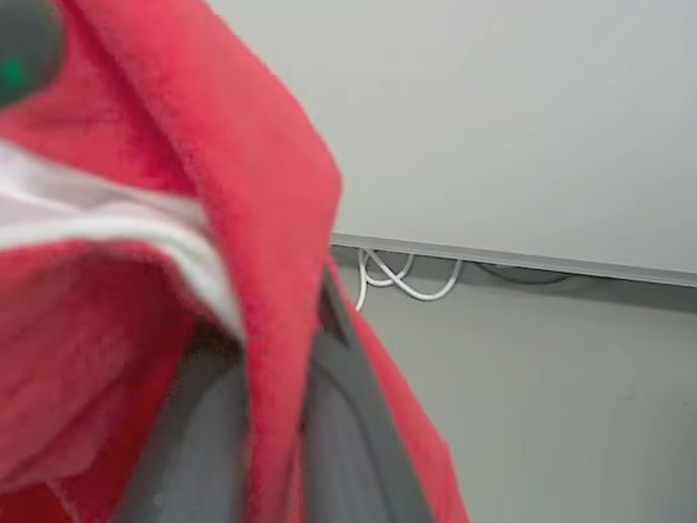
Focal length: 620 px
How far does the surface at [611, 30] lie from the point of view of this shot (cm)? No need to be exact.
56 cm, roughly.

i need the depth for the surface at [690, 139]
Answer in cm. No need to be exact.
The surface at [690, 139] sits about 61 cm away.

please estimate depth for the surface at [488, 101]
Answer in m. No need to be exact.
Depth: 0.63 m.

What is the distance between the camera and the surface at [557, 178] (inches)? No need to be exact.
Looks like 26 in.

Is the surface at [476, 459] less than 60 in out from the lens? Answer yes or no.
Yes

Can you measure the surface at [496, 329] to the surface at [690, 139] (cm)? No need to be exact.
The distance is about 30 cm.

